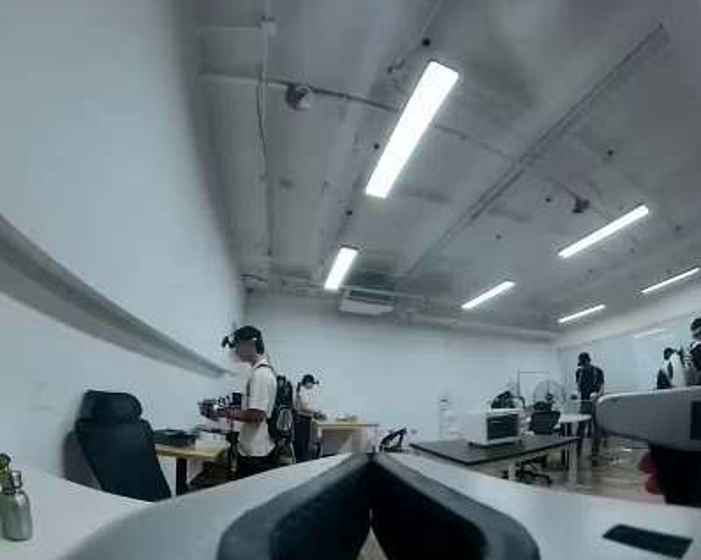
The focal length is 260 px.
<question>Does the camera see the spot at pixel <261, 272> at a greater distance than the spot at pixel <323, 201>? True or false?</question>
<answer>True</answer>
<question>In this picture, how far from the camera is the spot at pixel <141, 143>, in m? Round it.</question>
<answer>About 1.1m</answer>
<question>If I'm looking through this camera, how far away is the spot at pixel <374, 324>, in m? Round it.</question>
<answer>About 5.5m</answer>
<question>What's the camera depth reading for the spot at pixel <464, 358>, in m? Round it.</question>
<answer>About 5.5m</answer>
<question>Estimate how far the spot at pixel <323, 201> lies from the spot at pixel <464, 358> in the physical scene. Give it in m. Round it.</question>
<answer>About 4.5m</answer>
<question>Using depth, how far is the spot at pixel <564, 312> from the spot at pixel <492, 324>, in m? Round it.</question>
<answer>About 2.5m</answer>
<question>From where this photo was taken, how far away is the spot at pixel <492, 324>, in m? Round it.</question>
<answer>About 5.6m</answer>
